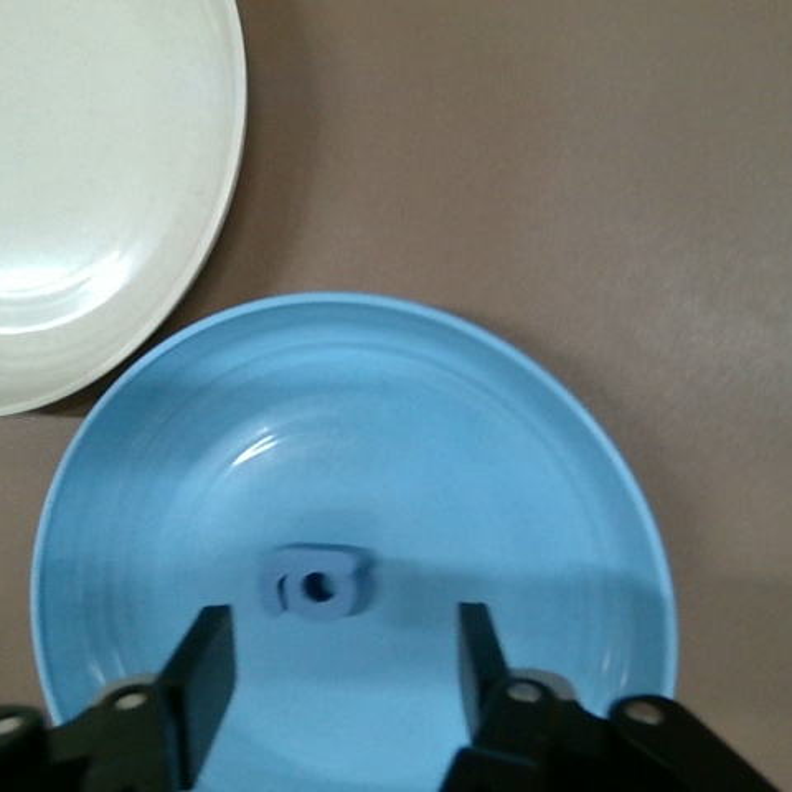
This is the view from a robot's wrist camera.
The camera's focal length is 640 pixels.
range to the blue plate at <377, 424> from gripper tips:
0.068 m
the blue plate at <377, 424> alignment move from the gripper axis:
right 0.008 m / up 0.046 m
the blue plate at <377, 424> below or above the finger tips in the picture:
above
